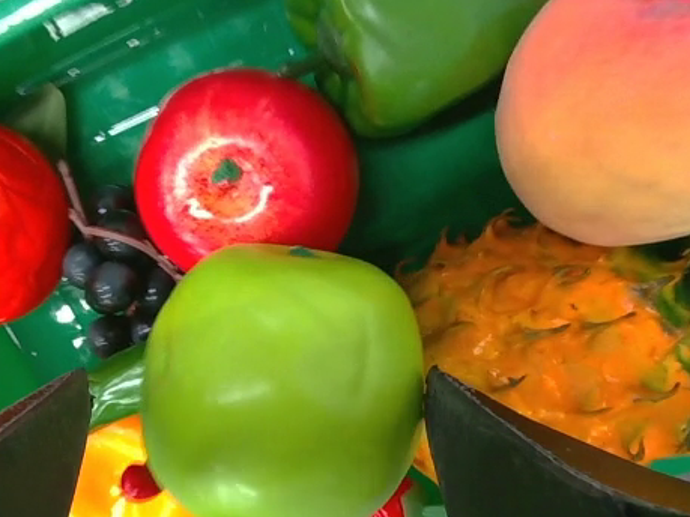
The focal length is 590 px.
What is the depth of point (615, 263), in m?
0.177
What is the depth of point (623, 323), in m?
0.169
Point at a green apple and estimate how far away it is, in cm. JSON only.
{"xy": [284, 371], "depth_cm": 13.1}
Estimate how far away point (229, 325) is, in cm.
13.7
